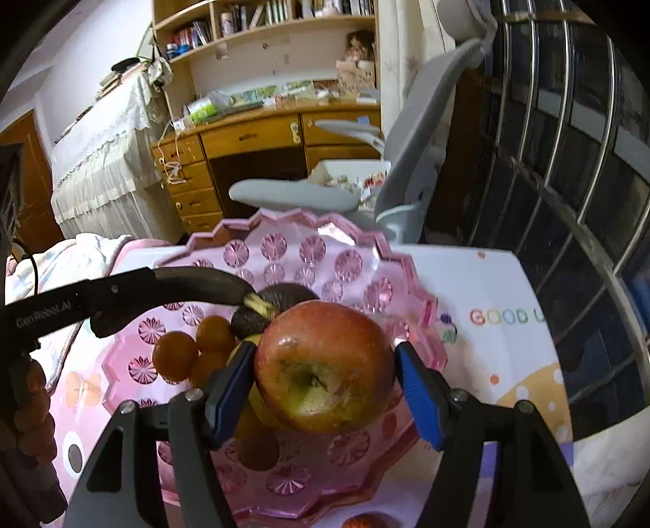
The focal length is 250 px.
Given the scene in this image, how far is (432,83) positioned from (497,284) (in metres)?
0.33

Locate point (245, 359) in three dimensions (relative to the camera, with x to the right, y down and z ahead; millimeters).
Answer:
(-35, 35, 101)

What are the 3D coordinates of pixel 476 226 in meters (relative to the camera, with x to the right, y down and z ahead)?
(0.476, -0.170, 0.670)

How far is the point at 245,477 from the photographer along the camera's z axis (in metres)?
0.11

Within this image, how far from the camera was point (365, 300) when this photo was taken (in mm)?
213

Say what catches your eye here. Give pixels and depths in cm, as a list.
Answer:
- red apple (325,366): 9.4 cm

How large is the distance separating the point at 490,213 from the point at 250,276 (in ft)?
2.14

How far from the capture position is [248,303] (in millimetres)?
183

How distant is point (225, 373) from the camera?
0.286 ft

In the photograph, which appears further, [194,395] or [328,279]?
[328,279]

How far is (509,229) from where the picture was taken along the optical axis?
0.47 metres

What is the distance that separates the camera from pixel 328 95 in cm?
97.8

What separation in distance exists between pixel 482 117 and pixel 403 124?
0.28 metres

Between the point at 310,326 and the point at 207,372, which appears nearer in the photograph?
the point at 310,326

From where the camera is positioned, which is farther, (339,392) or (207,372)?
(207,372)

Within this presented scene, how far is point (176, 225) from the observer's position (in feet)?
4.43

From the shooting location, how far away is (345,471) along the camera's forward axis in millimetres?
106

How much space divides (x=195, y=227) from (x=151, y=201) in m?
0.33
